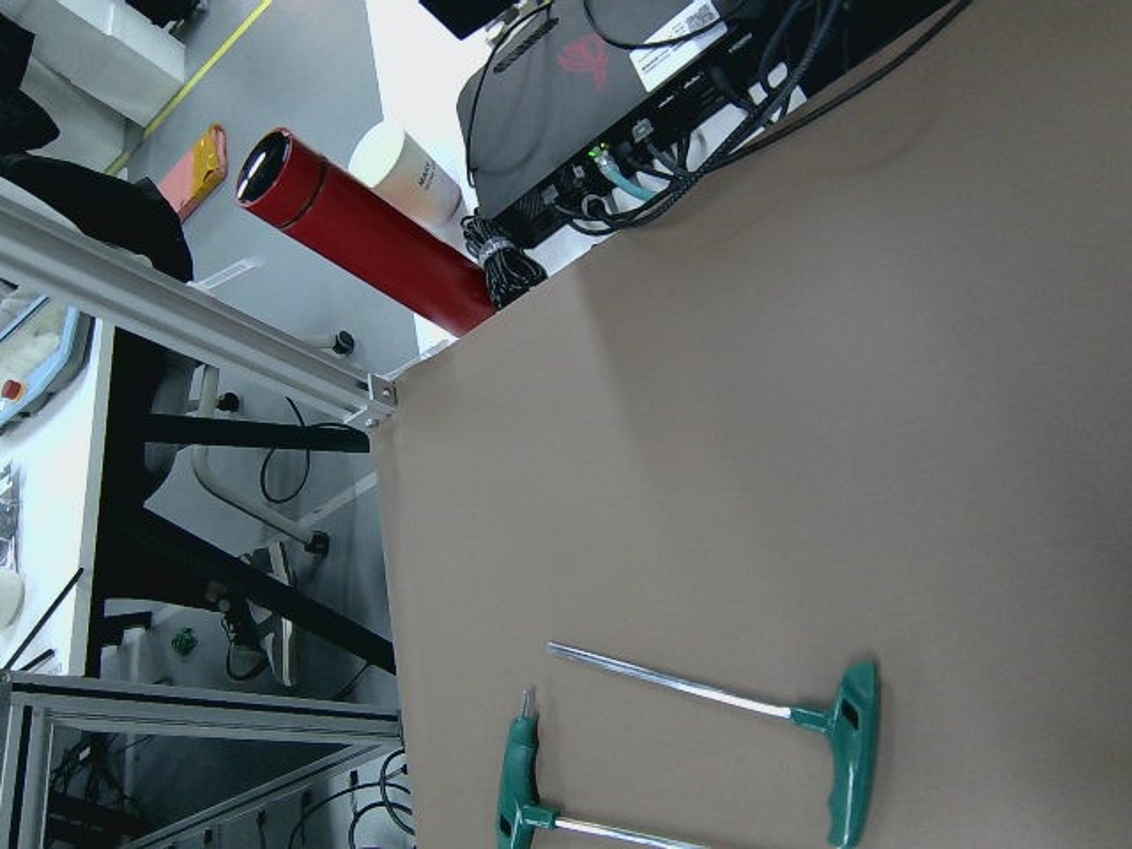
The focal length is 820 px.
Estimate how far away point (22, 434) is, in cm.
129.4
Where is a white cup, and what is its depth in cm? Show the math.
Pixel: (391, 163)
Edge pixels: (361, 138), (454, 212)
Span in pixels = sqrt((454 - 361)**2 + (212 - 138)**2) = 119 px
Real span ~ 11.0 cm
Depth = focal length * real span / span in pixels = 820 * 11.0 / 119 = 75.8 cm
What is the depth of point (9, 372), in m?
1.28
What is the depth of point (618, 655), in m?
0.46
